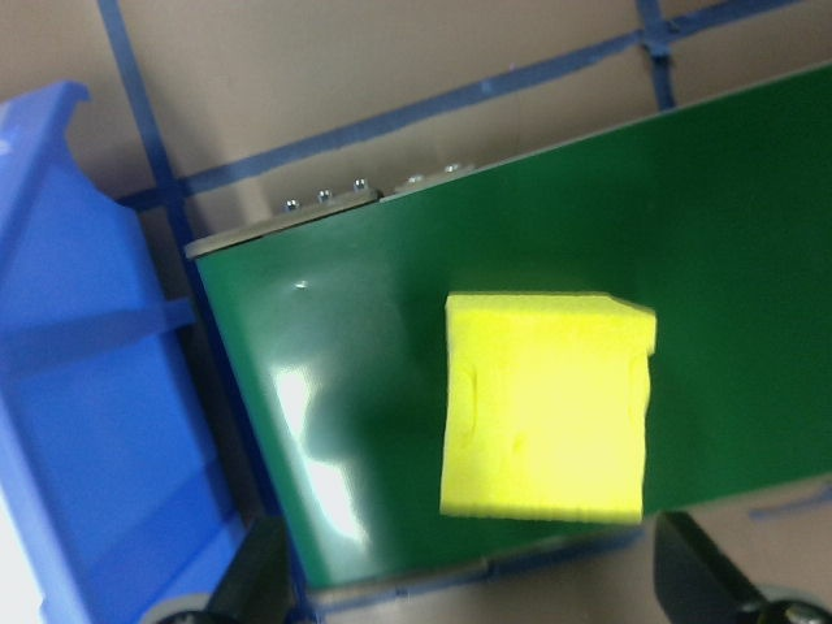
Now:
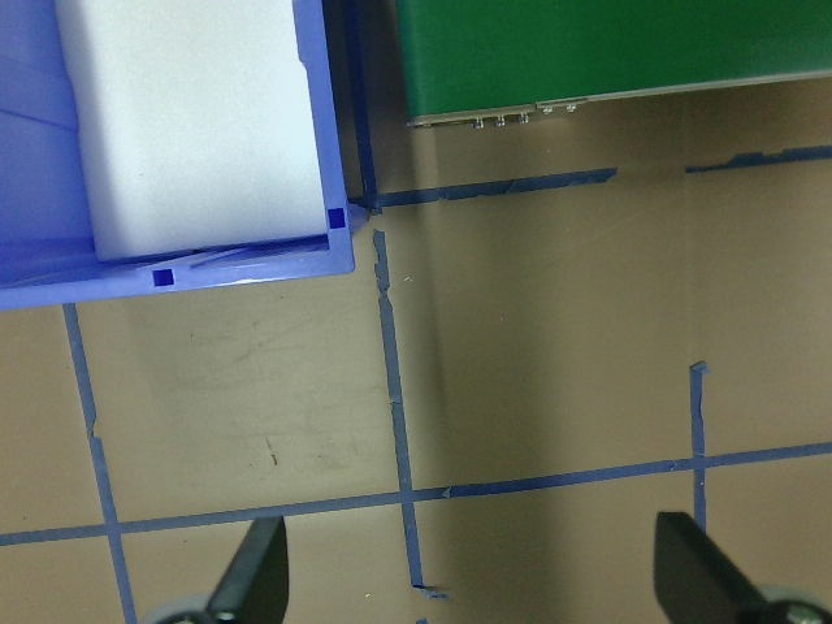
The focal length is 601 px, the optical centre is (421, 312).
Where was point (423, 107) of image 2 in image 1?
[316, 589]
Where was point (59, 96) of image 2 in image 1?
out of view
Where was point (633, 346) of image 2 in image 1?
out of view
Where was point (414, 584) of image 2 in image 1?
out of view
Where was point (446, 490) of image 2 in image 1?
out of view
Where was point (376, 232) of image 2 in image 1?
out of view
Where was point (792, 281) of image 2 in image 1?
out of view
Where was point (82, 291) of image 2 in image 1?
out of view
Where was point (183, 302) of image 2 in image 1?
out of view
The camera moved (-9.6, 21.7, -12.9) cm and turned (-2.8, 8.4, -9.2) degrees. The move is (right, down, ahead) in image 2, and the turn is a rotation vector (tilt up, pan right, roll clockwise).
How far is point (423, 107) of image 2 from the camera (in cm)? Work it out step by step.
Match in image 1: (316, 589)
Lens distortion: small
Without the rotation = (316, 589) rotated by (2.8, -8.4, 9.2) degrees = (183, 537)
Disparity in y = 537 - 107 = 430 px
Pixels from centre = 537 - 312 = 225 px
Depth = (focal length × move down - pixels from centre × move ahead) / disparity = (601 × 21.7 - 225 × (-12.9)) / 430 = (13041.7 - (-2902.5)) / 430 = 15944.2 / 430 = 37.1 cm
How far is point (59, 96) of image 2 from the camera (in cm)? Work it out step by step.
Match in image 1: out of view, so can't triangulate
Depth ≈ 39.0 cm
